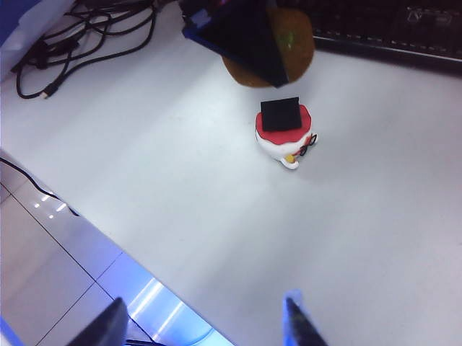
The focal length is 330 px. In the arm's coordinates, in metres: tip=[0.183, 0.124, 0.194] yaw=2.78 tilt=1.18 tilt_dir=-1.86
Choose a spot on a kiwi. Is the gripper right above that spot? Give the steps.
Kiwi: pixel (297, 43)
Spot straight below the gripper: below the picture
Offset right in the picture ≈ 0.043 m
Offset up in the picture ≈ 0.189 m
Picture right, in the arm's axes = (cos(yaw), sin(yaw)) = (cos(2.78), sin(2.78)) = (-0.935, 0.354)
Picture up, in the arm's axes = (-sin(yaw), cos(yaw)) = (-0.354, -0.935)
Move = offset right · picture right + offset up · picture up = 0.043 · (-0.935, 0.354) + 0.189 · (-0.354, -0.935) = (-0.107, -0.161) m
New position = tip + move = (0.183, 0.124) + (-0.107, -0.161) = (0.076, -0.037) m
Length of the move = √((-0.107)² + (-0.161)²) = 0.193 m
Lined up (within 0.02 m)? 0.193 ≥ 0.02, so no
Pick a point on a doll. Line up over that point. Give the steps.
Doll: pixel (283, 134)
Spot straight below the gripper: below the picture
Offset right in the picture ≈ 0.028 m
Offset up in the picture ≈ 0.175 m
Picture right, in the arm's axes = (cos(yaw), sin(yaw)) = (cos(2.78), sin(2.78)) = (-0.935, 0.354)
Picture up, in the arm's axes = (-sin(yaw), cos(yaw)) = (-0.354, -0.935)
Move = offset right · picture right + offset up · picture up = 0.028 · (-0.935, 0.354) + 0.175 · (-0.354, -0.935) = (-0.088, -0.154) m
New position = tip + move = (0.183, 0.124) + (-0.088, -0.154) = (0.095, -0.030) m
Length of the move = √((-0.088)² + (-0.154)²) = 0.177 m
Lined up already (within 0.02 m)? 0.177 ≥ 0.02, so no
